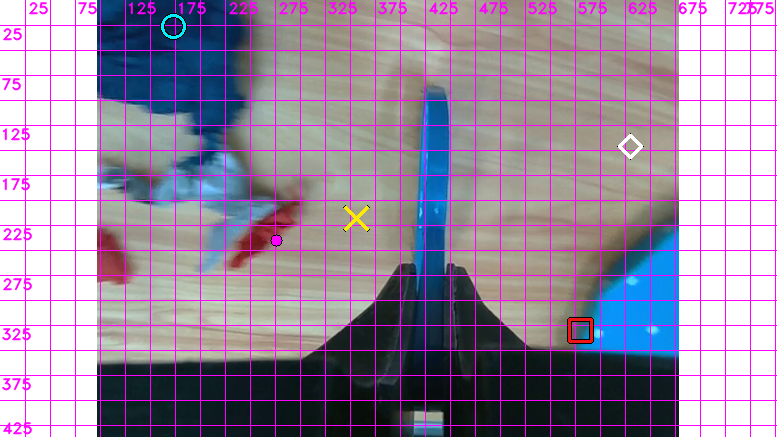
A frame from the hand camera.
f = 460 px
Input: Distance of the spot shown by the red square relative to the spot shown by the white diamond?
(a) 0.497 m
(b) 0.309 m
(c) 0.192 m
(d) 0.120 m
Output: d
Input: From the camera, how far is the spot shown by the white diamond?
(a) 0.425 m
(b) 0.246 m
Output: b
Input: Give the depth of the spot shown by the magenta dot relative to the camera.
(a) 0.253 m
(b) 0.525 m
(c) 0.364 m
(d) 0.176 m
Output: a
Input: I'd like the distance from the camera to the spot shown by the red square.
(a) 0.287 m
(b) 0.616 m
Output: a
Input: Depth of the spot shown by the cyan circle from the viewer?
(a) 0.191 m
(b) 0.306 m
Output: a
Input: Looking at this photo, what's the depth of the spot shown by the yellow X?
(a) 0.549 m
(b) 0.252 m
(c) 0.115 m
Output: b
